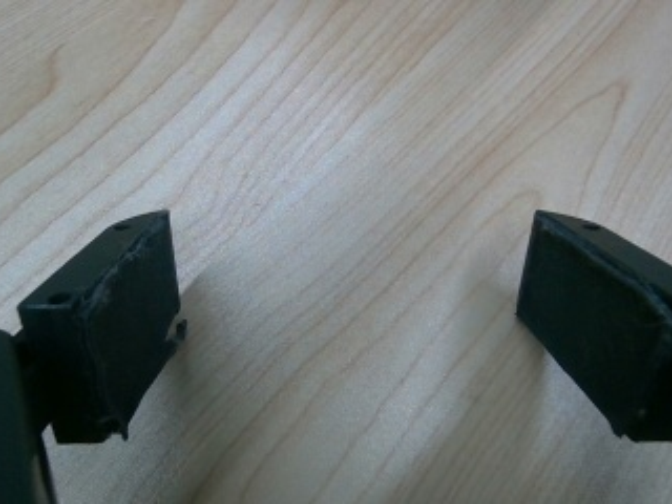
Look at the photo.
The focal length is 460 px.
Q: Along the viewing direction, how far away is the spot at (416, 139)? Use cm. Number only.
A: 12.2
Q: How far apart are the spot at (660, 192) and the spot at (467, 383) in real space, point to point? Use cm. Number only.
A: 7.3
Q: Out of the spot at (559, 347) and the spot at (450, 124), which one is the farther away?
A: spot at (450, 124)
